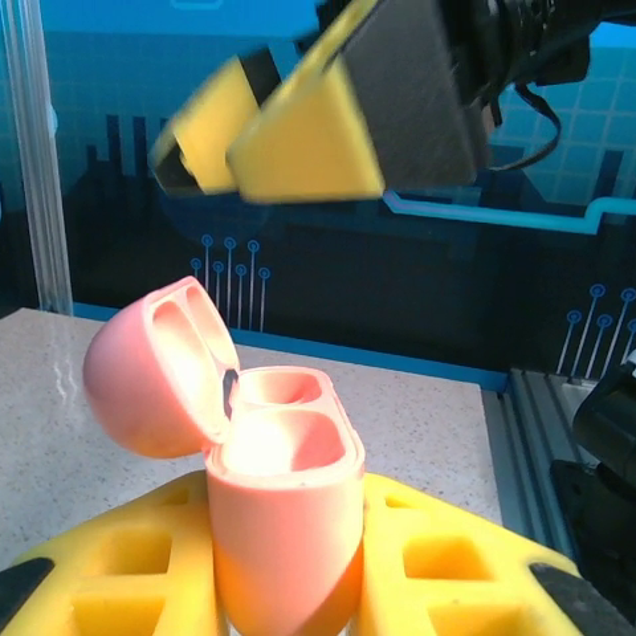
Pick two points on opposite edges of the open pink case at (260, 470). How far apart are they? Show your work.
Real size ≈ 4.9 cm
Endpoints: (146, 297), (353, 611)
Size in pixels = √((353 − 146)² + (611 − 297)²) = 376 px
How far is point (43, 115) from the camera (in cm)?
75.9
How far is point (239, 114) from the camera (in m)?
0.219
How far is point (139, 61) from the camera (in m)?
0.708
